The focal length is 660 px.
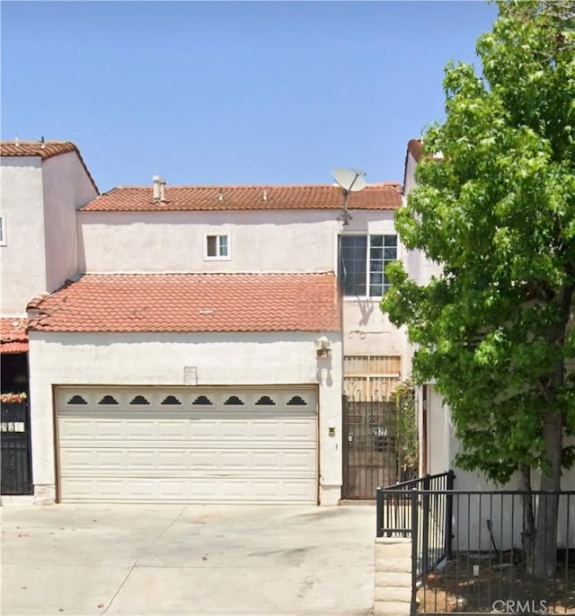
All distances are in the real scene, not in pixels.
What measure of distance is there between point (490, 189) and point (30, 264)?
11292mm

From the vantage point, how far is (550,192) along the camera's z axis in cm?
592

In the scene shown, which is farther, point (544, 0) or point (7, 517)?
point (7, 517)

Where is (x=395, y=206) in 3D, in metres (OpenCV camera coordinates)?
(2.74, -2.58, 16.66)

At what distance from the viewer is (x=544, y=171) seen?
5945 millimetres

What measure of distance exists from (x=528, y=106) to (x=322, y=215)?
33.0 feet

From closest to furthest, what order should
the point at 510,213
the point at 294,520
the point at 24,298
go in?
the point at 510,213 → the point at 294,520 → the point at 24,298

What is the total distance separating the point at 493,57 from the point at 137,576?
7.42 m

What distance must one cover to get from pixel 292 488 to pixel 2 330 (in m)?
6.78

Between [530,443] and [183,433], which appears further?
[183,433]

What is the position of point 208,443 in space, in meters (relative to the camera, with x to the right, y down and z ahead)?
(-1.49, 2.57, 12.48)

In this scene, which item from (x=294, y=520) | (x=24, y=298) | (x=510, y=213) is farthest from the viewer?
(x=24, y=298)

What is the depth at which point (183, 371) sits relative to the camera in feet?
40.5

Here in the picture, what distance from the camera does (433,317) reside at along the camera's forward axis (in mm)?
7504

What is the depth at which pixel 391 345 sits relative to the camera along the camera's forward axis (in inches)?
663

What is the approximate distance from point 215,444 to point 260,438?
2.82 feet

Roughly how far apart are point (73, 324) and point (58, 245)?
3.66m

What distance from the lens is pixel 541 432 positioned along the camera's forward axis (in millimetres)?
7289

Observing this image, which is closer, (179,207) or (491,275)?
(491,275)

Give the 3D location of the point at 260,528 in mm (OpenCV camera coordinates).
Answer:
(-433, 3603, 10742)

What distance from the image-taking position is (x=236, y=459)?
40.8 ft

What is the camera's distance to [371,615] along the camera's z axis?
7082mm

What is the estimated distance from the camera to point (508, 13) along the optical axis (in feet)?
22.6
